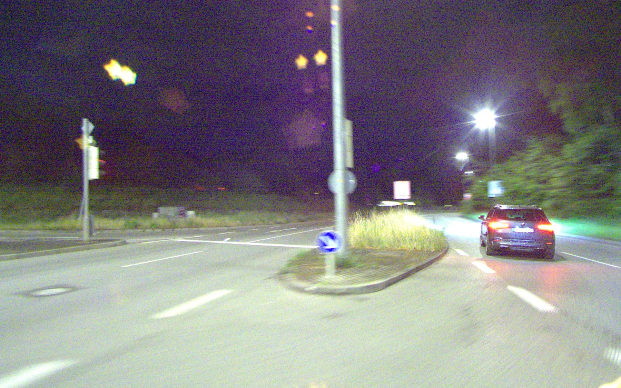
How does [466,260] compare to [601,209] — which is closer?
[466,260]

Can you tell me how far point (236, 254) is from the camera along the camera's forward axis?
9848 mm

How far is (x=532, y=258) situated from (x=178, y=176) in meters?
32.0

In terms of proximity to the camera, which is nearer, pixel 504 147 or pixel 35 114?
pixel 504 147

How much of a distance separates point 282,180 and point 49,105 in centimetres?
5704

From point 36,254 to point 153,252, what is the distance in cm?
291

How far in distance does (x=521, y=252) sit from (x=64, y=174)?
32.6 m

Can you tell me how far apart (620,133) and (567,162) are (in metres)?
3.79

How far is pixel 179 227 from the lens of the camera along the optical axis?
19.5m

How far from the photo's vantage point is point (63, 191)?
82.2ft

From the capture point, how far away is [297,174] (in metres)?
50.2

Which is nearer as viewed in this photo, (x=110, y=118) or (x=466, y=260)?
(x=466, y=260)

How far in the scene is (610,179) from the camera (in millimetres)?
18657

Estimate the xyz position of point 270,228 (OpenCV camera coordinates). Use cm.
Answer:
(-237, 193, 1989)

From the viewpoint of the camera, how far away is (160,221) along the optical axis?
20.0m

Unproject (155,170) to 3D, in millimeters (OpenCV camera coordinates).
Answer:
(-14546, -2105, 32096)

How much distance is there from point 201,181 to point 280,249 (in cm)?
2491

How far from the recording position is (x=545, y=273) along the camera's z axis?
7.44 metres

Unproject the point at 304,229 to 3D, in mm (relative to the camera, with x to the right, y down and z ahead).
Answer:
(-373, 1925, 19321)

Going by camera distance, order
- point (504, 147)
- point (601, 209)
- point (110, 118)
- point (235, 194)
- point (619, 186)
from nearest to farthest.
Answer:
1. point (619, 186)
2. point (601, 209)
3. point (235, 194)
4. point (504, 147)
5. point (110, 118)

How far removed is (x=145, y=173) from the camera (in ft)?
103

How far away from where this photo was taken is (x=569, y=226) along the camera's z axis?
724 inches

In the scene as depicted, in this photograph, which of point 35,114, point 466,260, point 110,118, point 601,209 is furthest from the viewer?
point 110,118
